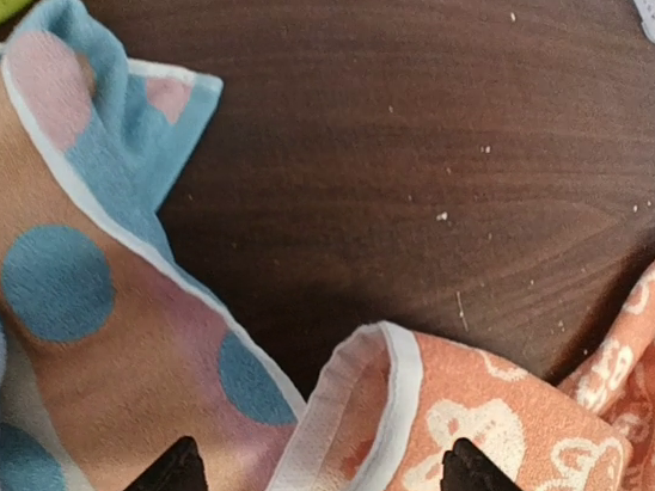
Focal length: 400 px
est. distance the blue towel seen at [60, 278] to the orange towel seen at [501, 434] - 182 mm
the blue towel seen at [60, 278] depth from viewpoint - 121 mm
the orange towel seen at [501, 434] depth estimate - 145 mm
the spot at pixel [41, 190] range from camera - 110 mm
